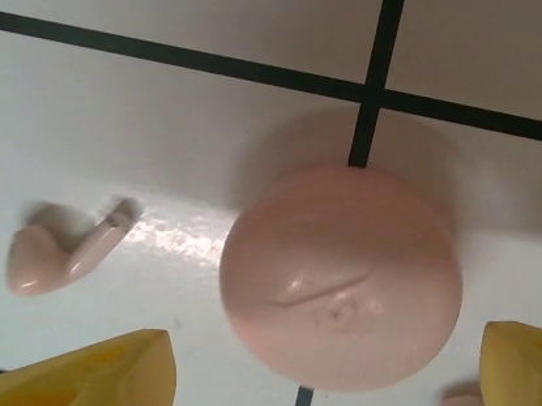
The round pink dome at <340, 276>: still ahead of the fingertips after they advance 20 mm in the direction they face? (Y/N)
N
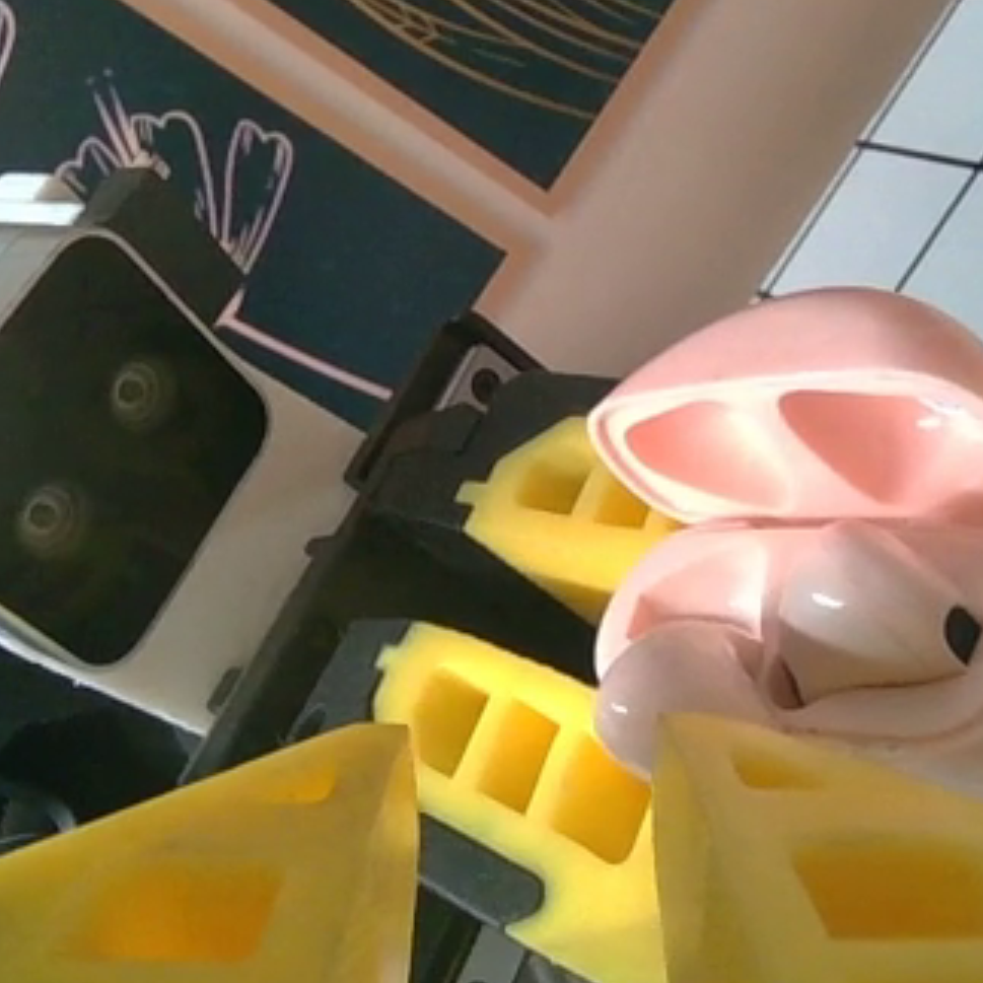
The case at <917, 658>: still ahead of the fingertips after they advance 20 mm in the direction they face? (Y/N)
N
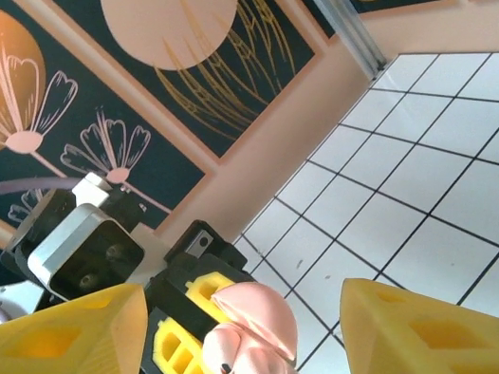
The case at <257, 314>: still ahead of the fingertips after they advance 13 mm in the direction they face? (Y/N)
Y
